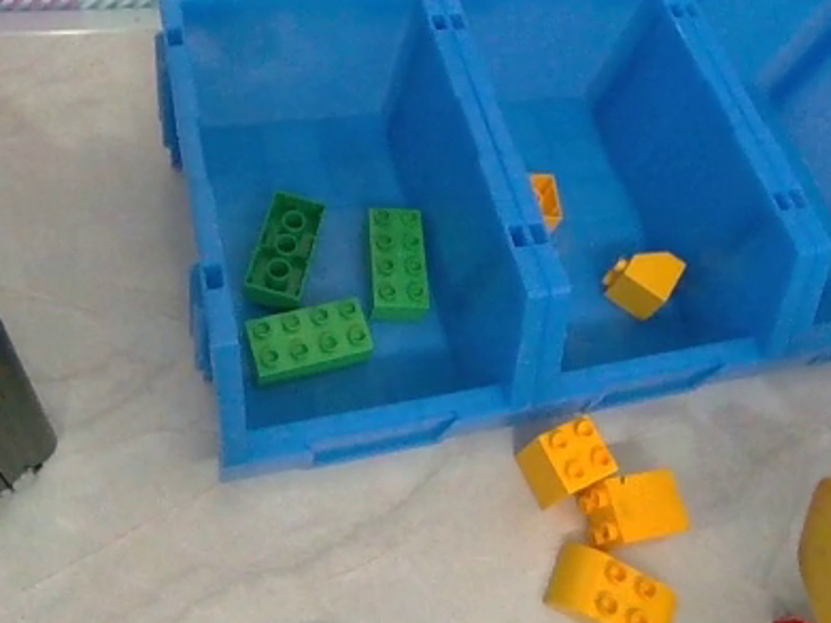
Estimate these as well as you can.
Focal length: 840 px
Operator: A mislabeled point sits on the green lego located at [398, 266] although it was supposed to mark the yellow lego located at [596, 590]. Is the mistake an offset to the left or right?
Robot: Left
Operator: Seen from the camera, would moving leftward make the gripper's sideways miss of the yellow lego located at [596, 590] worse?
Robot: Yes
